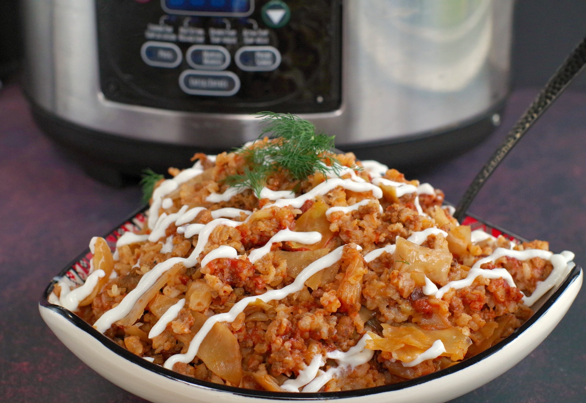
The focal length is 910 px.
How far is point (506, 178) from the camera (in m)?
0.611
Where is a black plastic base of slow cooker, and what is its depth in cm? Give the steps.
Pixel: (157, 158)
Opposite edges: (65, 150), (494, 126)
Size in pixels = √((494 - 65)² + (150 - 126)²) = 430 px
Actual size ≈ 25.2 cm
Depth = focal length × actual size / size in pixels = 910 × 25.2 / 430 = 53.3 cm
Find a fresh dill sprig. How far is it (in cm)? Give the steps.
Pixel: (286, 152)
Opposite edges: (225, 179), (334, 136)
Size in pixels = √((334 - 225)² + (179 - 136)²) = 117 px
Actual size ≈ 5.2 cm
Depth = focal length × actual size / size in pixels = 910 × 5.2 / 117 = 40.4 cm
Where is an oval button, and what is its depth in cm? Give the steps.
Pixel: (209, 83)
Opposite edges: (179, 81), (239, 85)
Size in pixels = √((239 - 179)² + (85 - 81)²) = 60 px
Actual size ≈ 3.3 cm
Depth = focal length × actual size / size in pixels = 910 × 3.3 / 60 = 50.0 cm
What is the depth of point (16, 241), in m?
0.540
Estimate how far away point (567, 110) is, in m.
0.716
